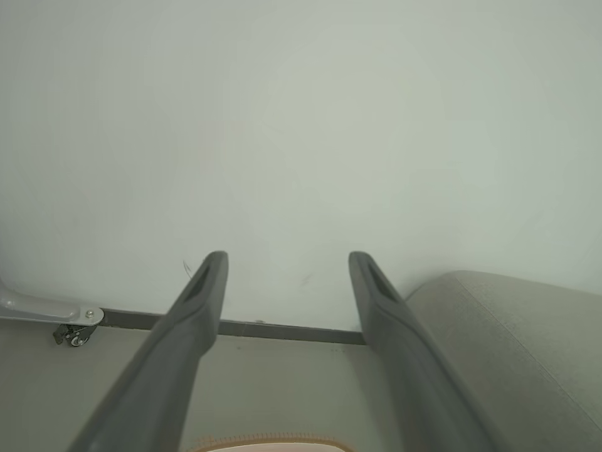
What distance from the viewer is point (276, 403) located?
0.638 metres

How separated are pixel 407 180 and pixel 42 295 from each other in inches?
29.45

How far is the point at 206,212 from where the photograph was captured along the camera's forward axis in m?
0.565

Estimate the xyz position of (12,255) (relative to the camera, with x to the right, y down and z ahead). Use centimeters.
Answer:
(-51.0, 5.3, 51.7)

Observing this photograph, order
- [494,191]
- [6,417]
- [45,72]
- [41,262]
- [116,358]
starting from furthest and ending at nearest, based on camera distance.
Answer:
[494,191] > [116,358] > [41,262] > [6,417] > [45,72]

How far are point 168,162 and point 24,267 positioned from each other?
0.338 metres

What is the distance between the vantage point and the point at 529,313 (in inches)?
22.63

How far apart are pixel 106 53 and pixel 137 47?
1.72 inches

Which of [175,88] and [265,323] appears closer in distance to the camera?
[175,88]

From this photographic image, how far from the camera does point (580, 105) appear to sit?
60.2cm

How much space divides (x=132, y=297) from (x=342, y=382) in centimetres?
51.4

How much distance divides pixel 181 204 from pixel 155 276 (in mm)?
174

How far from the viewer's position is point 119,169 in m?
0.491

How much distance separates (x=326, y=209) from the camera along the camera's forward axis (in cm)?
61.7

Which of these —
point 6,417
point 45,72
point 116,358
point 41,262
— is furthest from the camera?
point 116,358

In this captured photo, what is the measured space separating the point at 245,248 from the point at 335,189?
0.215m

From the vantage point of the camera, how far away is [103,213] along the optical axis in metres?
0.521

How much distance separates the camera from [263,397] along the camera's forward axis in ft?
2.093

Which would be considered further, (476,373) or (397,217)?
(397,217)

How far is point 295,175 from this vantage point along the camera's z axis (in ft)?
1.848

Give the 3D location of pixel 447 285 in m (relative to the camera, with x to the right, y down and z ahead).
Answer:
(0.318, 0.129, 0.677)

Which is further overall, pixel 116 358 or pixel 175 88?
pixel 116 358

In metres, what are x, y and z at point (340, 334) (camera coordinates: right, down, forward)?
(0.105, 0.290, 0.831)
